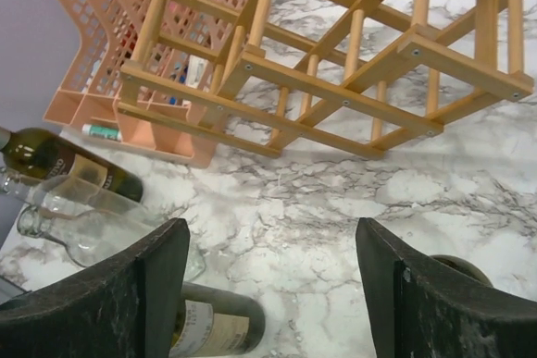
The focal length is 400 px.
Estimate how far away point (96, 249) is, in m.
0.42
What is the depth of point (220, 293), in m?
0.45
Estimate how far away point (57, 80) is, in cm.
84.8
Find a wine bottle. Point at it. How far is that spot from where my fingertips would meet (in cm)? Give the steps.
Where the fingertips would meet: at (274, 224), depth ~ 14.9 cm
Wine bottle: at (218, 324), depth ~ 41.5 cm
Forward = object depth - fingertip depth = 41.5 - 14.9 = 26.6 cm
Right of the fingertips ~ -6.6 cm
Down from the fingertips ~ 13.7 cm
Distance = sqrt(forward**2 + right**2 + down**2) = sqrt(26.6**2 + (-6.6)**2 + 13.7**2) = 30.6 cm
